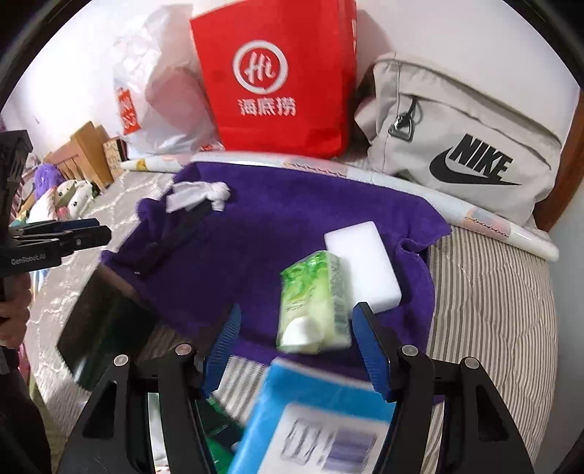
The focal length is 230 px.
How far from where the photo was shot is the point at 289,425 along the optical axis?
0.098 m

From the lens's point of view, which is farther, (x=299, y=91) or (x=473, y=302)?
(x=299, y=91)

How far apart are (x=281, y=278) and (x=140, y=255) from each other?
179 mm

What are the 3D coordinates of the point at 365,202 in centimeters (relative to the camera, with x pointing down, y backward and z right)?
(-5.1, -24.4, 7.8)

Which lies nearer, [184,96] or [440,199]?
[440,199]

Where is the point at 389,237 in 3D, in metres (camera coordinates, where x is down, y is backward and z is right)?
(-0.010, -0.221, 0.097)

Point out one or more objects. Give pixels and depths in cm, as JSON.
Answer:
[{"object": "white sponge", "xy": [365, 263], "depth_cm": 18.1}]

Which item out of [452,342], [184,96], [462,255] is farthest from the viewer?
[184,96]

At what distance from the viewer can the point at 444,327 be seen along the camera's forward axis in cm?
17.8

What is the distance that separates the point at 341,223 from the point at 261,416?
208 mm

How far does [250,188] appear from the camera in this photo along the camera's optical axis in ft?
0.941

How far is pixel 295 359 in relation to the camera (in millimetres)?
132

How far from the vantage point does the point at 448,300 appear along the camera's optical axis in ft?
0.635

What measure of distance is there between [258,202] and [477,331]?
30.5 centimetres

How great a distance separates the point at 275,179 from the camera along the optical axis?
276mm

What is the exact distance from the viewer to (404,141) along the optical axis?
237 mm

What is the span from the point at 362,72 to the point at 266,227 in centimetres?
28.7

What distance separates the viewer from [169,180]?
1.163 ft
